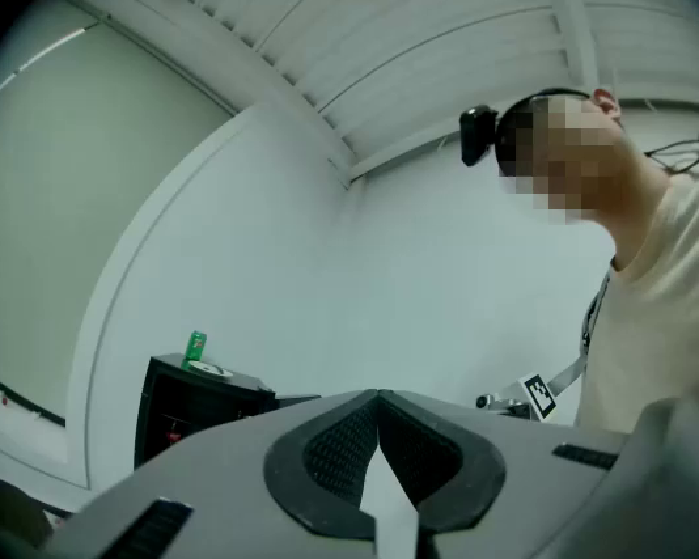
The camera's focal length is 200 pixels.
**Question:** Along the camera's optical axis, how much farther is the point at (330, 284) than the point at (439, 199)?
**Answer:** 211 millimeters

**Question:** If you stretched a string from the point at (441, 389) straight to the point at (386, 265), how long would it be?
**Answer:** 671 millimeters

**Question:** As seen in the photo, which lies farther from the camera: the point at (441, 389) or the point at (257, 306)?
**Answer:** the point at (257, 306)

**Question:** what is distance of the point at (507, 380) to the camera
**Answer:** 461 millimeters

